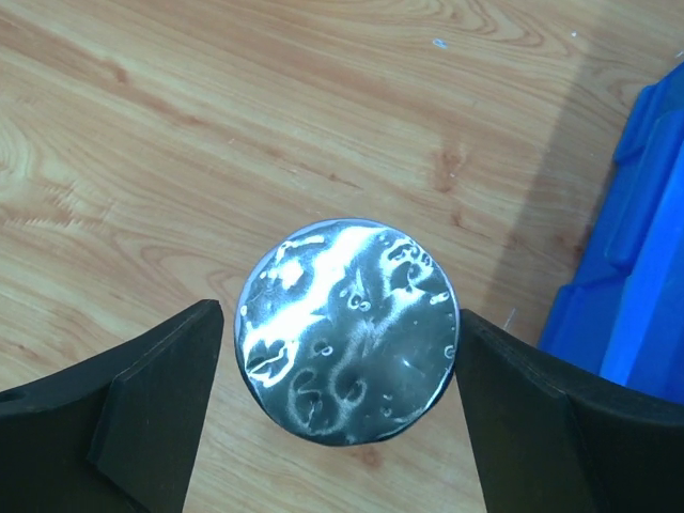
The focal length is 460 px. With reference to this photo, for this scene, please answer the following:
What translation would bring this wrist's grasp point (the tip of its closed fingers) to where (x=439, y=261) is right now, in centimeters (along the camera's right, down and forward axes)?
(5.8, -1.7, 11.6)

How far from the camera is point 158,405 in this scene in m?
0.094

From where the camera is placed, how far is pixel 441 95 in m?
0.281

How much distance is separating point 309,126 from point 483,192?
11.1 cm

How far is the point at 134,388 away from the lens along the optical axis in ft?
0.273

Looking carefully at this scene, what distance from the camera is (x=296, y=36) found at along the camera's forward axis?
288 mm

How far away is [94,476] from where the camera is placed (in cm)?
7.0

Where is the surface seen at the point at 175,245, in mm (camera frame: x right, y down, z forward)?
(-97, -7, 269)

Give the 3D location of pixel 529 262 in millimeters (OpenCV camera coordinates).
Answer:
(107, 3, 265)

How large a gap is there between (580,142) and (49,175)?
1.051 ft

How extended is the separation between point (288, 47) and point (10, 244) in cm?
20.6

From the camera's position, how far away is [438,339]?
11.4 centimetres

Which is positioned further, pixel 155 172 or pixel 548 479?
pixel 155 172

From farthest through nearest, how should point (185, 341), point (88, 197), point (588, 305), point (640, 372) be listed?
point (88, 197) → point (640, 372) → point (588, 305) → point (185, 341)

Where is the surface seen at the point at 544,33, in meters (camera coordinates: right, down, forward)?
(0.125, -0.138, 0.286)

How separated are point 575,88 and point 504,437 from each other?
0.256 meters

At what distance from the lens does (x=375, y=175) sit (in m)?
0.273

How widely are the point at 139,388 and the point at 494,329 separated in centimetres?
8.6

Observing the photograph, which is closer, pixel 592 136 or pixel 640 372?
pixel 640 372

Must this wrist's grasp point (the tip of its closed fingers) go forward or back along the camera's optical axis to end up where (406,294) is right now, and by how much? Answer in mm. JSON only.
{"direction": "back", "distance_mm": 34}

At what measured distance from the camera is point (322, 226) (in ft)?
0.398

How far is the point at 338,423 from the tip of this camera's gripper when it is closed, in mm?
43

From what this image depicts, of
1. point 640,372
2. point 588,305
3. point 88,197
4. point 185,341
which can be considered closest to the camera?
point 185,341

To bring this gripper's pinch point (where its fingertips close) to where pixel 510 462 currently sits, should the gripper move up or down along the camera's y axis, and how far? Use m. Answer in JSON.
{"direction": "down", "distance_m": 0.021}

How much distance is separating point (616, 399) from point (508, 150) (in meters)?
0.221

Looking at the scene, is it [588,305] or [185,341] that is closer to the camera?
[185,341]

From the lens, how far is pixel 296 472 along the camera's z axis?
0.248 meters
